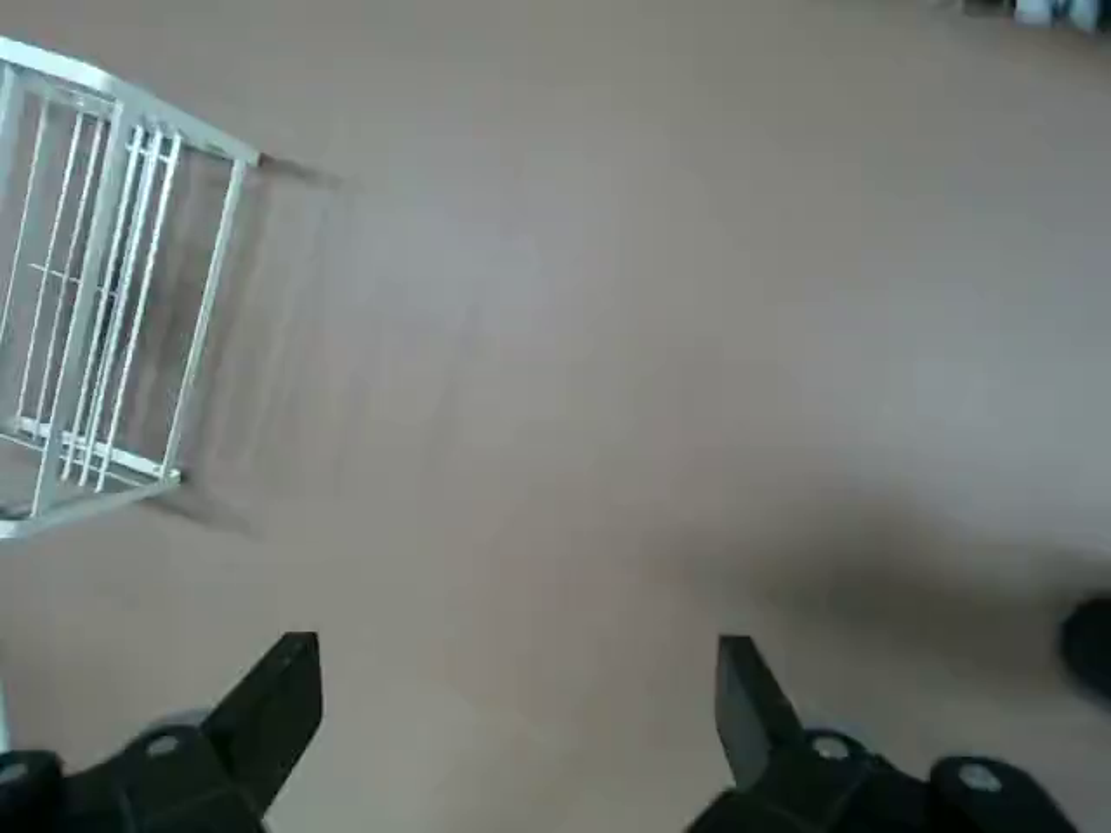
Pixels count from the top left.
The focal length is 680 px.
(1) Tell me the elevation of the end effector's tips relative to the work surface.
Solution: Approximately 16.9 inches.
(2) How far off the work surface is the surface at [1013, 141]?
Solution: Approximately 0.0 inches.
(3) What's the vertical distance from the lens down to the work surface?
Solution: Approximately 22.7 inches.
